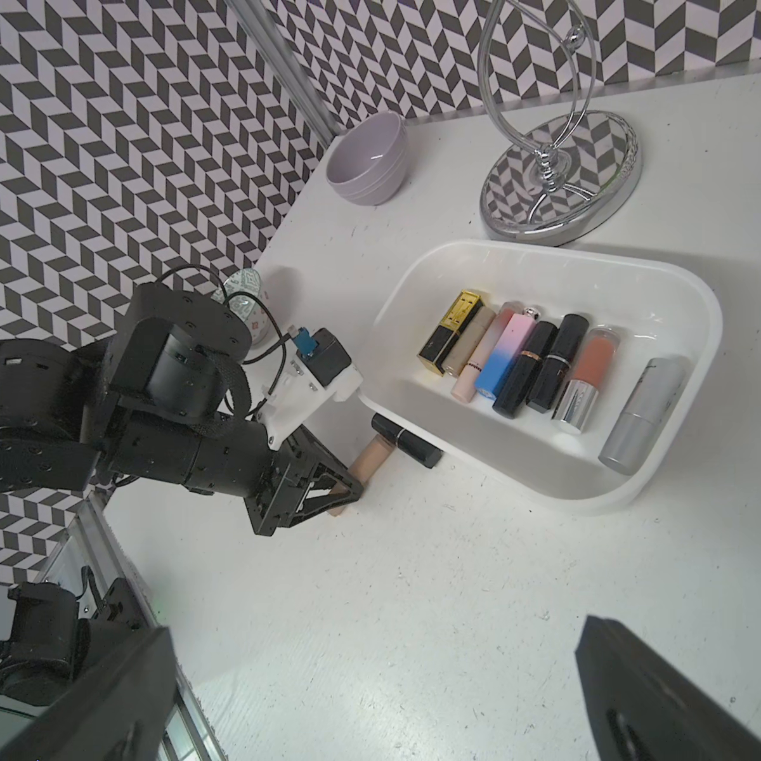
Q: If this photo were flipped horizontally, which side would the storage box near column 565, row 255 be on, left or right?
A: left
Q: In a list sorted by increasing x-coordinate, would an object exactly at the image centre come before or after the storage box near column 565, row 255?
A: before
